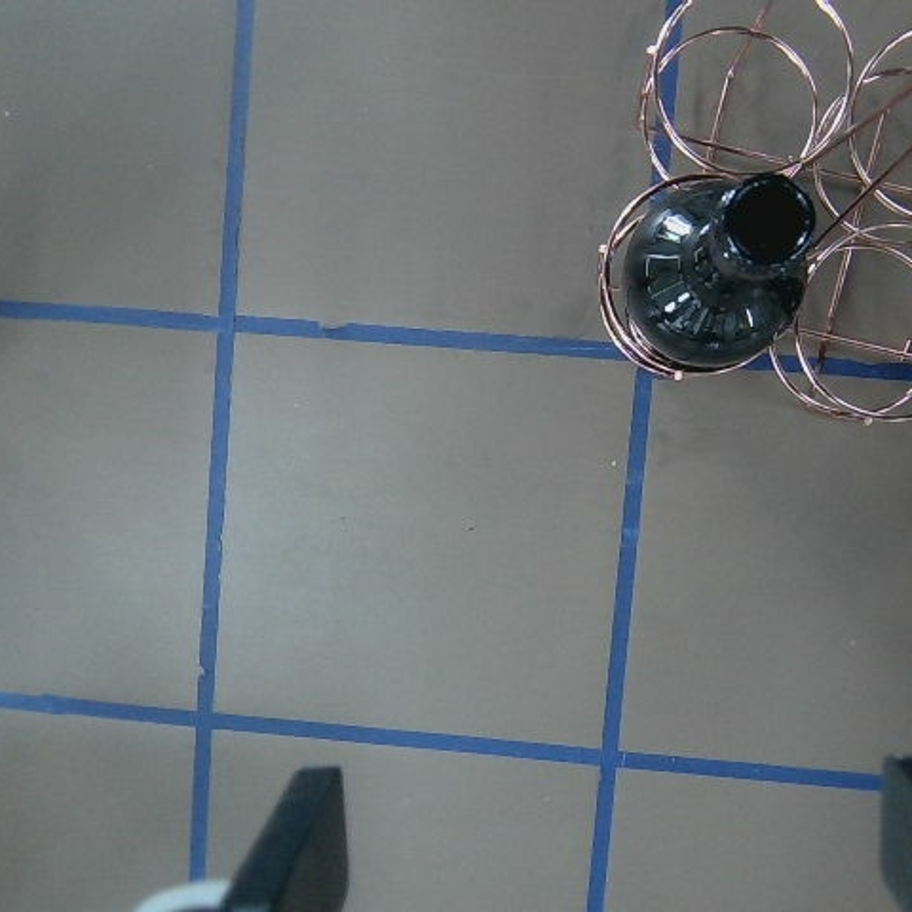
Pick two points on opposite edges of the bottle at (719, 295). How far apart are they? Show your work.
Real size ≈ 7.1 cm
Opposite edges: (719, 179), (719, 367)
Apparent size = 367 - 179 = 188 px
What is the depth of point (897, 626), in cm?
50.6
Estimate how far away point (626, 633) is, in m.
0.515
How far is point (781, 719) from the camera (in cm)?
51.4
